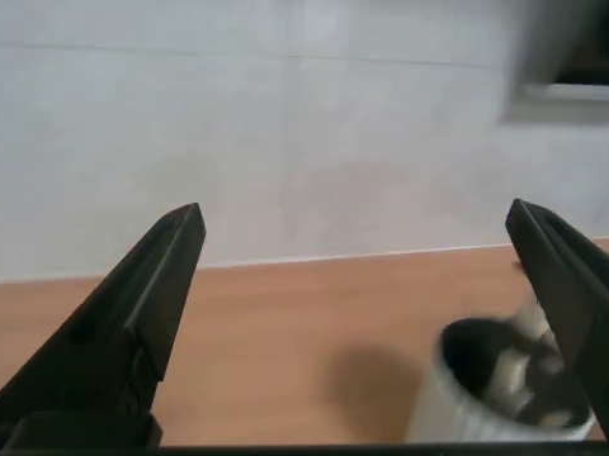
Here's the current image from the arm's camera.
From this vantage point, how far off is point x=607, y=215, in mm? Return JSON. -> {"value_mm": 1039}
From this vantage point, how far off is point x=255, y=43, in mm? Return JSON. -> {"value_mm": 665}
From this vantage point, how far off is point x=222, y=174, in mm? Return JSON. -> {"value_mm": 762}
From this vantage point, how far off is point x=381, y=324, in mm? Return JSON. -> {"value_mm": 706}
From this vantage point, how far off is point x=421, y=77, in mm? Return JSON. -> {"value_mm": 742}
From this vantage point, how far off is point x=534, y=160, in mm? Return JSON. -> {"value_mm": 887}
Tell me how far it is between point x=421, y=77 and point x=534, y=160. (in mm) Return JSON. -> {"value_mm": 353}
